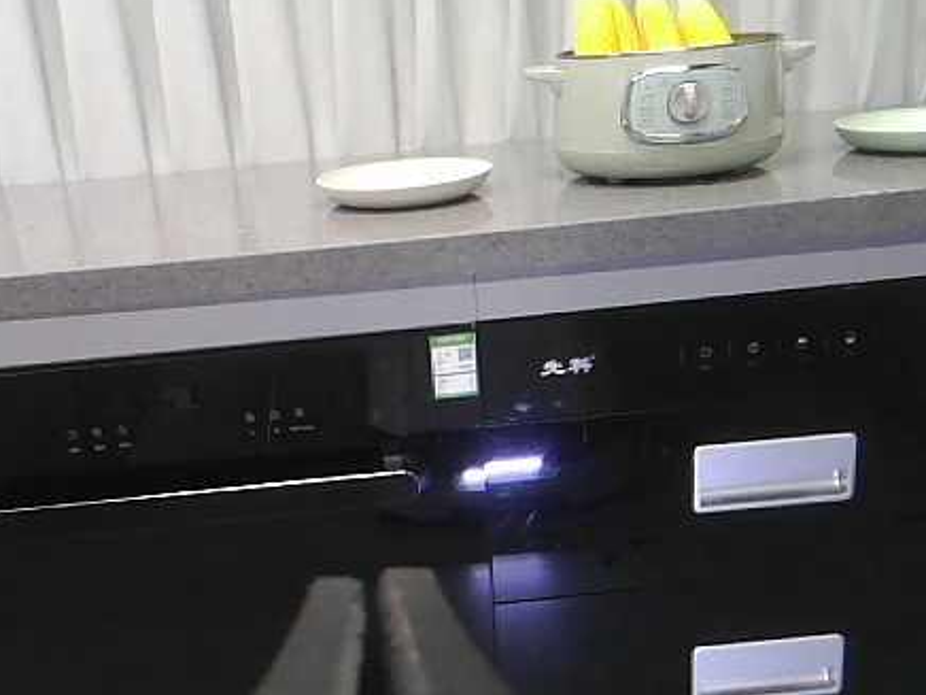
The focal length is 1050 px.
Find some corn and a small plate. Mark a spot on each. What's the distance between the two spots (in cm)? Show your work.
Corn: pixel (699, 22), depth ≈ 121.6 cm
Small plate: pixel (379, 192), depth ≈ 115.1 cm
Offset in the image plane ≈ 42.1 cm
Depth offset = 121.6 - 115.1 = 6.5 cm
Total distance = sqrt(offset in the image plane^2 + depth offset^2) = sqrt(42.1^2 + 6.5^2) = 42.6 cm
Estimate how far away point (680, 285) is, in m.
1.004
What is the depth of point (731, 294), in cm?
100.9
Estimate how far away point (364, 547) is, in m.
1.085
